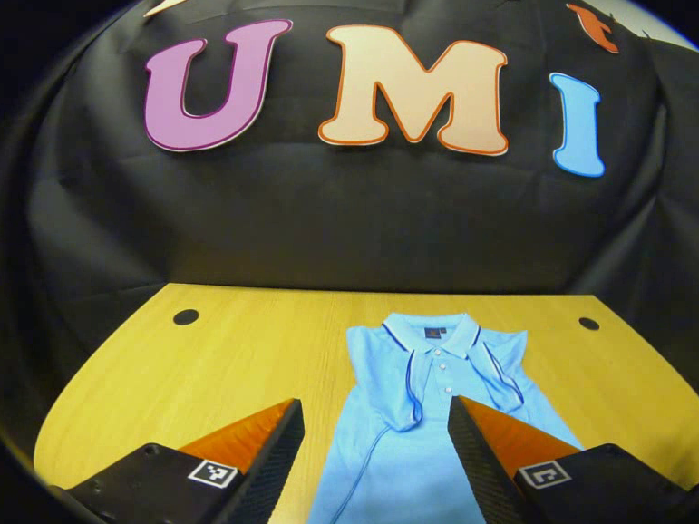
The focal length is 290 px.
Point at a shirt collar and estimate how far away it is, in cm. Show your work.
Position in the image: (402, 323)
Opposite edges: (390, 335), (477, 336)
Span in the image = √((477 - 390)² + (336 - 335)²) = 87 px
True span ≈ 14.2 cm
Distance from the camera = focal length × true span / span in the image = 290 × 14.2 / 87 = 47.3 cm
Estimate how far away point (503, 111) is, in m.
0.398
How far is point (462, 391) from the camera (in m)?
0.345
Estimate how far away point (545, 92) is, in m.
0.375
